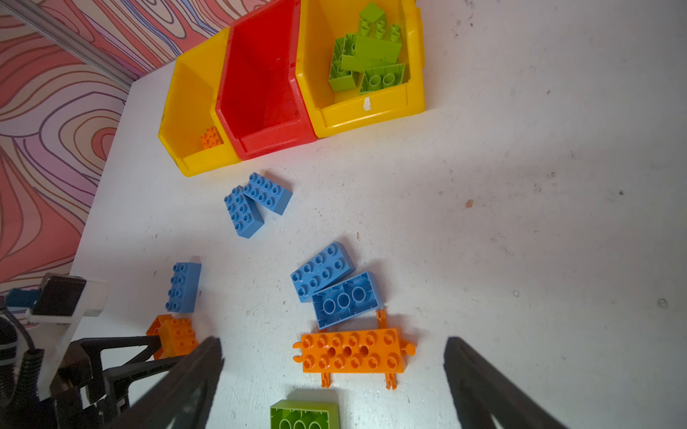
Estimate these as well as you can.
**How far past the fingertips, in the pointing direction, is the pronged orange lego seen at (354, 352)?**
That'd be 7.9 cm.

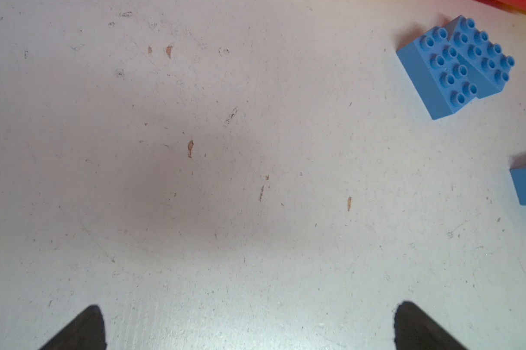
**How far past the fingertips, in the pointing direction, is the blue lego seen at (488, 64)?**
That'd be 18.4 cm.

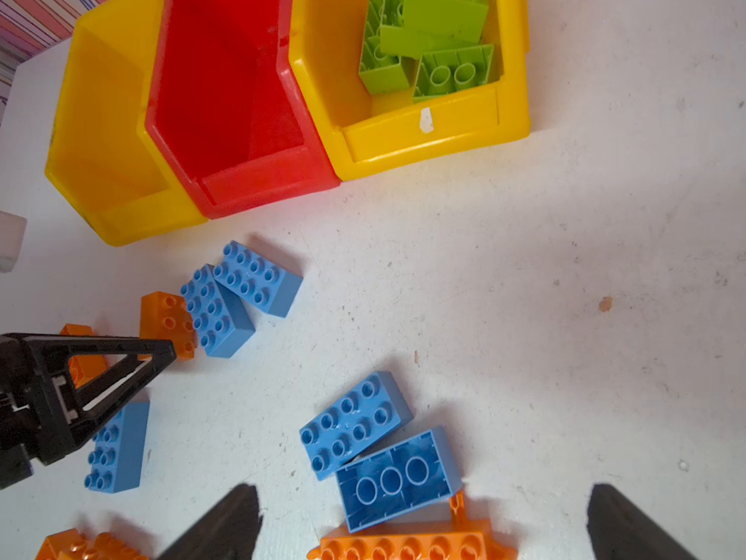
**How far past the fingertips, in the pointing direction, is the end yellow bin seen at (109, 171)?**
That'd be 26.9 cm.

